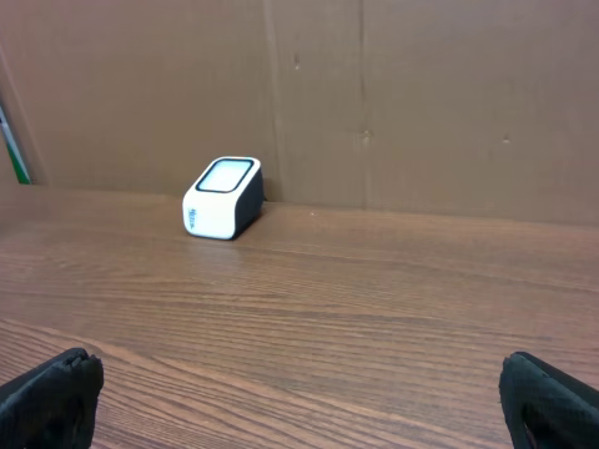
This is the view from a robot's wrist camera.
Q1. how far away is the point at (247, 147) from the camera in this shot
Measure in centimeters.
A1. 69.9 centimeters.

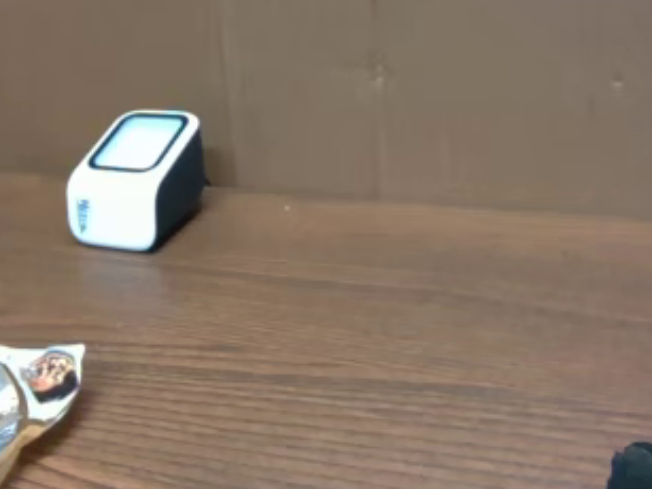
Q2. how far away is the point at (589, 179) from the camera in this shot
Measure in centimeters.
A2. 59.7 centimeters.

